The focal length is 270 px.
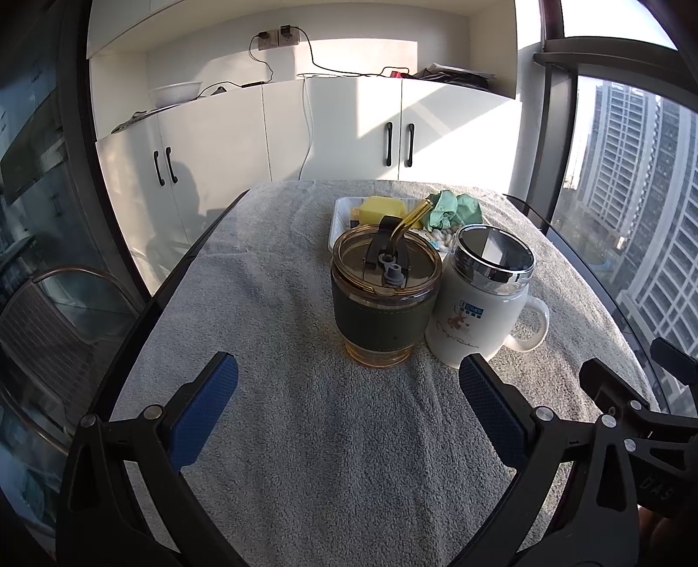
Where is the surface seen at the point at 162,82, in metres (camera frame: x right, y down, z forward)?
(-0.881, -0.936, 0.790)

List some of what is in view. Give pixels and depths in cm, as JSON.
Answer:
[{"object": "amber tumbler", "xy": [384, 305], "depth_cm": 18.4}, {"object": "grey towel", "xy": [305, 436], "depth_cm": 19.4}, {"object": "white mug", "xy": [480, 314], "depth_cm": 19.4}]

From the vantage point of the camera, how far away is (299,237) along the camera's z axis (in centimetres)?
44.1

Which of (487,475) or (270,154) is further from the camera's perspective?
(270,154)

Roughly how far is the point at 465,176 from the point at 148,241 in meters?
1.219

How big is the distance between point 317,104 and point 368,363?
678mm

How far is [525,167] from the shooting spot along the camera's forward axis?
676 millimetres

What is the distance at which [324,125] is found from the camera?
0.660 meters

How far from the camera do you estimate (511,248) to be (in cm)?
19.5

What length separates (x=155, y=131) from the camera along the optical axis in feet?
2.062

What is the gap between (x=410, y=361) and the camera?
25.2 cm

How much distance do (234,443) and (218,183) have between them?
0.799 meters

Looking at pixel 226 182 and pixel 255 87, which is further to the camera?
pixel 226 182

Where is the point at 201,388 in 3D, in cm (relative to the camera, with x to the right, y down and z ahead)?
(-4.9, 3.7, 7.6)

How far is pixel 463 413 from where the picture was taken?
204mm

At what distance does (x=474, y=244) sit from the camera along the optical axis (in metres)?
0.198

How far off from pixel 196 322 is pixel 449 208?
0.376m

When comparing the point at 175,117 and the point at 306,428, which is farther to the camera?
the point at 175,117
